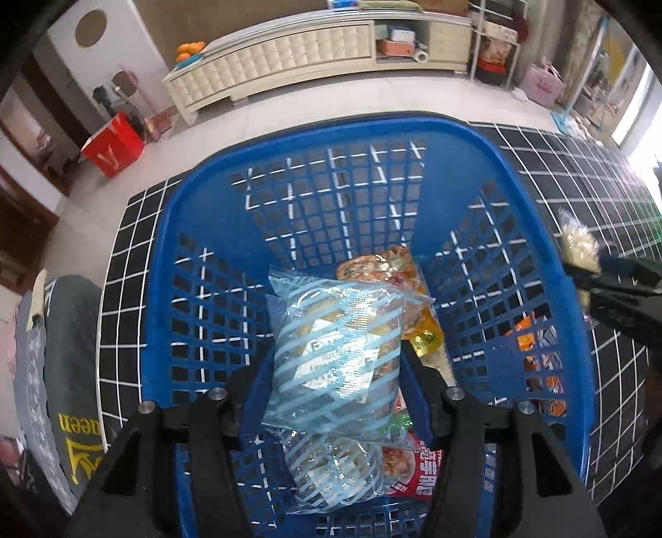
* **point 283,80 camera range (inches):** 40.4
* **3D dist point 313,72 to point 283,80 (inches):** 6.5
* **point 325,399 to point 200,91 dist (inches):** 60.2
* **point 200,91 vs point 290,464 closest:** point 290,464
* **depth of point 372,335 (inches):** 4.1
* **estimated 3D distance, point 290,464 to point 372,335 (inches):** 4.2
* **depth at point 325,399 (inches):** 3.8
